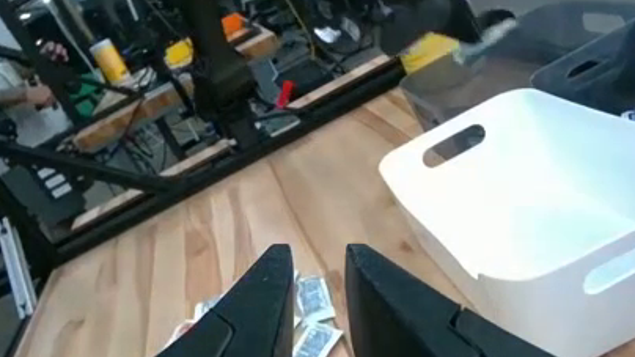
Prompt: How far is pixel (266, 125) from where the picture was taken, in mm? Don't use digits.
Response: eight hundred fourteen millimetres

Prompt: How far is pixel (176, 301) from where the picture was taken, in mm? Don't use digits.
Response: five hundred thirty-two millimetres

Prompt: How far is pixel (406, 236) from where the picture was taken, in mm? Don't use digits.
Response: four hundred sixty-two millimetres

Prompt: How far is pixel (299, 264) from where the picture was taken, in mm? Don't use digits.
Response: four hundred ninety-four millimetres

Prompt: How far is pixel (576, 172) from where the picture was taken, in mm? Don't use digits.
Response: three hundred ninety-nine millimetres

